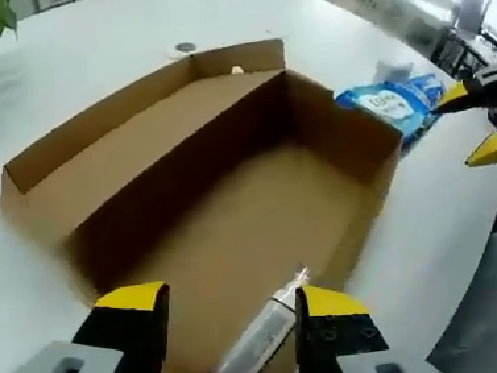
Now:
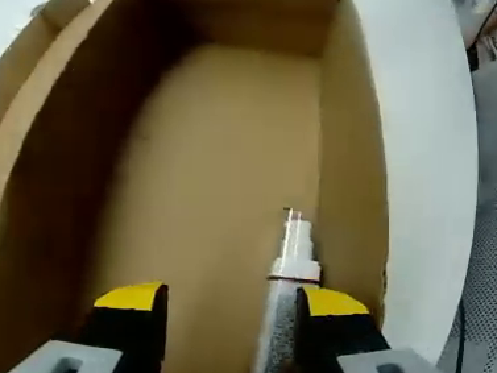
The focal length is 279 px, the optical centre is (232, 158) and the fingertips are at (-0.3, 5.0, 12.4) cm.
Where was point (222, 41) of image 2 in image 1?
[310, 145]
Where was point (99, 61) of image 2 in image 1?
[222, 125]
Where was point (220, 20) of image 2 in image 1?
[314, 127]
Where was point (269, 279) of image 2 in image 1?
[271, 299]
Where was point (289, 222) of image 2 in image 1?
[300, 274]
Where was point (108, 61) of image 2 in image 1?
[233, 127]
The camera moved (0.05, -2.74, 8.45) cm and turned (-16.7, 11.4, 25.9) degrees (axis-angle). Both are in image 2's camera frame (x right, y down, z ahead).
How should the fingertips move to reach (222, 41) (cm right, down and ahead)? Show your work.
Same point in image 1: (310, 145)
Lens distortion: small
With the camera's turn undone = (310, 145) rotated by (16.7, -11.4, -25.9) degrees = (225, 42)
Disparity in x = 225 − 222 = 3 px, too small to triangulate
Estimated depth ≈ 23.4 cm
Right of the camera ≈ -1.0 cm
Down from the camera ≈ -10.5 cm
From the fingertips = (right, down, depth) − fingertips = (-1.0, -10.5, 23.4) − (-0.3, 5.0, 12.4) = (-0.7, -15.5, 11.0) cm
Would the fingertips close on that exact spot? no
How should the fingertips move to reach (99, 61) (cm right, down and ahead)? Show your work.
Same point in image 1: (222, 125)
Lens distortion: too large to triangulate
Estimated depth ≈ 15.1 cm
Right of the camera ≈ -8.3 cm
Down from the camera ≈ -6.1 cm
From the fingertips = (right, down, depth) − fingertips = (-8.3, -6.1, 15.1) − (-0.3, 5.0, 12.4) = (-8.0, -11.1, 2.7) cm
Would the fingertips close on that exact spot? no
